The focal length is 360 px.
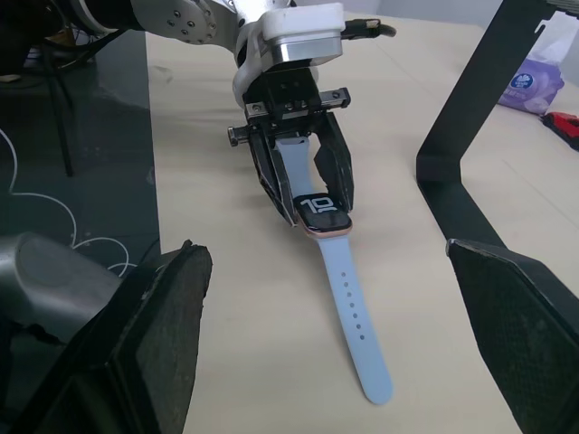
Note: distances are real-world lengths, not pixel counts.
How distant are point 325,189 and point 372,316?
4.67 inches

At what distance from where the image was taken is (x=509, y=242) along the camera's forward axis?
32.4 centimetres

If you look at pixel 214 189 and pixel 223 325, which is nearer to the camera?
pixel 223 325

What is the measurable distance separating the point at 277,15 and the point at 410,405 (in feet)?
0.736

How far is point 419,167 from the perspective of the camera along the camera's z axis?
0.366 m

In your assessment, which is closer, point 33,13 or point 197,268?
point 197,268

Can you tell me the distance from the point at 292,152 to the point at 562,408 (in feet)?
0.714

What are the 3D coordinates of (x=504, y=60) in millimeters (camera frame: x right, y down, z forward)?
(177, -129, 294)

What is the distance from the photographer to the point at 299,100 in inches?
9.87

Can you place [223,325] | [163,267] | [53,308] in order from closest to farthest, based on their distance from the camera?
1. [163,267]
2. [223,325]
3. [53,308]

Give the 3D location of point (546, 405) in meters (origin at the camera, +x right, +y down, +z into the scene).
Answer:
(0.046, 0.034, 0.064)

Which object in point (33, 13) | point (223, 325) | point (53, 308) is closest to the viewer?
point (223, 325)

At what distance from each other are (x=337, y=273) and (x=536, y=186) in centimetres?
31.1

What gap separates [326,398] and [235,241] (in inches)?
4.69

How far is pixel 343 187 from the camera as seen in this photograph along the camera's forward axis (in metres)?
0.251

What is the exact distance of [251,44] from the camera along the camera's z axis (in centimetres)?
22.7

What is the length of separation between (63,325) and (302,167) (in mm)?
319

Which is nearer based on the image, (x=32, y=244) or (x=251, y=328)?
(x=251, y=328)

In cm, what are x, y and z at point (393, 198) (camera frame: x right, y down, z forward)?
(9.6, -1.6, 33.8)

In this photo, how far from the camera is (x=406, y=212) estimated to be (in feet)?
1.068

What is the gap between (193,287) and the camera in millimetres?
85

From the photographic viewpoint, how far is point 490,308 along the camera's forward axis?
0.266 ft

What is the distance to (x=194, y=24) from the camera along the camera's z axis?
28.5 cm
